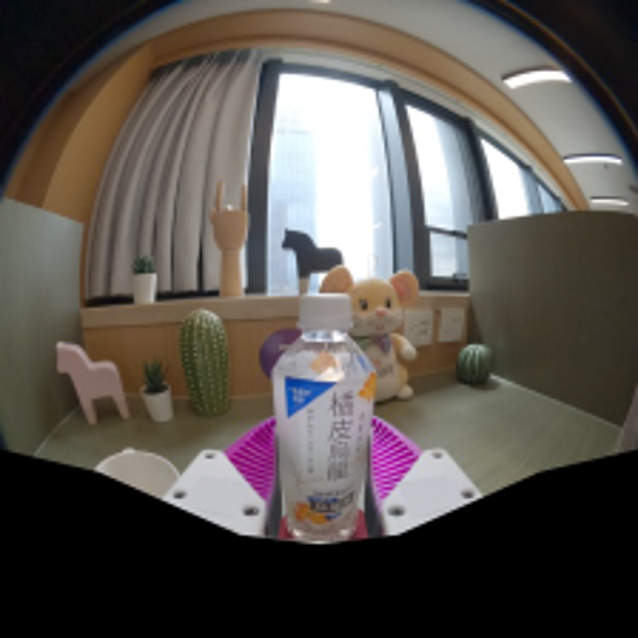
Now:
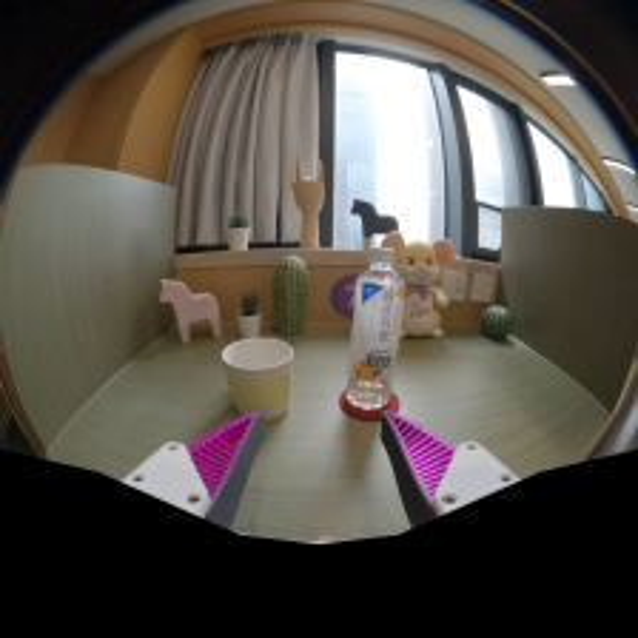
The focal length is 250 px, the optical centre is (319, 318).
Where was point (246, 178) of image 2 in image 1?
[165, 213]
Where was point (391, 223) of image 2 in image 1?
[333, 256]
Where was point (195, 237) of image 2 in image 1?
[109, 286]
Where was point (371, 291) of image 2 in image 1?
[306, 395]
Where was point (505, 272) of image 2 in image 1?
[476, 300]
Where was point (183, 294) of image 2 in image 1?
[81, 364]
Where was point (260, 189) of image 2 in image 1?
[181, 226]
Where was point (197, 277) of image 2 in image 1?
[104, 337]
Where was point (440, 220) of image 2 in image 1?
[387, 253]
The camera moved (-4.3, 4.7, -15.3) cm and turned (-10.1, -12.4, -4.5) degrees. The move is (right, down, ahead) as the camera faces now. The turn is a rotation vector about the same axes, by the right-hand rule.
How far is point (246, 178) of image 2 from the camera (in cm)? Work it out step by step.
In image 1: (165, 213)
Lens distortion: too large to triangulate
Depth by eye ≈ 78.0 cm
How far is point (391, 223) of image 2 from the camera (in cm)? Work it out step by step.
In image 1: (333, 256)
Lens distortion: too large to triangulate
Depth by eye ≈ 65.8 cm
